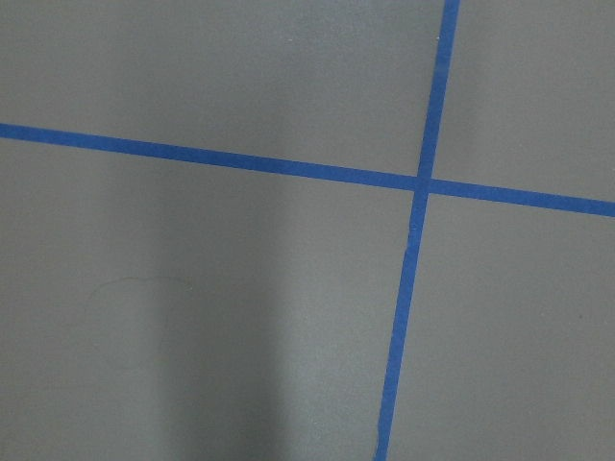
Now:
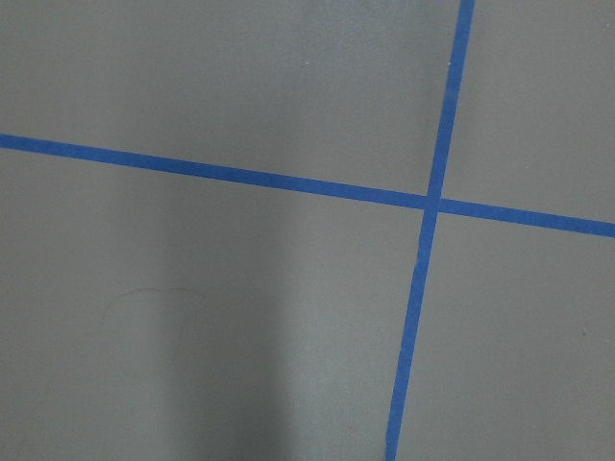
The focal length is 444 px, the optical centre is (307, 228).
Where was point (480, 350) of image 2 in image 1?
[475, 334]
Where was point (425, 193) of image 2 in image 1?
[415, 174]
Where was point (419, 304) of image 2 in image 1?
[411, 289]
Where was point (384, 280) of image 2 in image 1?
[375, 265]
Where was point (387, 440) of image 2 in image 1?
[380, 427]
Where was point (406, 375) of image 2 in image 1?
[399, 361]
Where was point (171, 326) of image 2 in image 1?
[157, 314]
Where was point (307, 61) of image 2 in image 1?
[290, 39]
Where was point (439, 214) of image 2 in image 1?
[430, 195]
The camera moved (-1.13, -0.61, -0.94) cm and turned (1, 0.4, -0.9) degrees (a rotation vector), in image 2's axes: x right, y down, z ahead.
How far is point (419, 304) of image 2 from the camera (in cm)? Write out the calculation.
Same point in image 1: (411, 289)
Lens distortion: small
With the camera's turn undone = (411, 289) rotated by (-1, -0.4, 0.9) degrees = (407, 298)
Parallax in x = 407 - 419 = -12 px
Pixels from centre = 407 - 307 = 100 px
Depth = (focal length * move right - pixels from centre * move ahead) / parallax = (444 * (-1.13) - 100 * (-0.94)) / (-12) = (-501.72 - (-94)) / (-12) = -407.72 / (-12) = 34.0 cm
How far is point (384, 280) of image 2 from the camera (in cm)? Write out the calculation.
Same point in image 1: (375, 265)
Lens distortion: small
With the camera's turn undone = (375, 265) rotated by (-1, -0.4, 0.9) degrees = (371, 274)
Parallax in x = 371 - 384 = -13 px
Pixels from centre = 371 - 307 = 64 px
Depth = (focal length * move right - pixels from centre * move ahead) / parallax = (444 * (-1.13) - 64 * (-0.94)) / (-13) = (-501.72 - (-60.16)) / (-13) = -441.56 / (-13) = 34.0 cm
